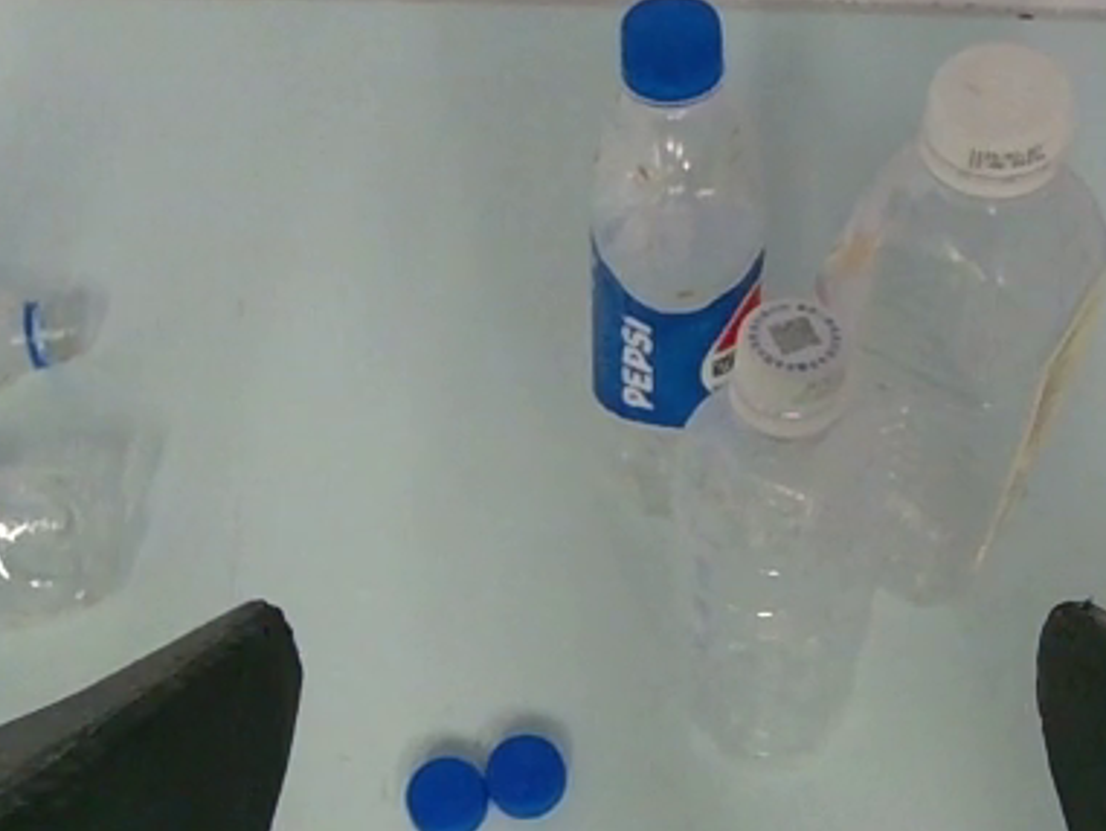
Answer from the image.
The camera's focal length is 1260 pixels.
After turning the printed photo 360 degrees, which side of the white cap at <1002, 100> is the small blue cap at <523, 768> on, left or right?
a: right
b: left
b: left
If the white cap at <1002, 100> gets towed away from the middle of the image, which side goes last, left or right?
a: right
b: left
b: left
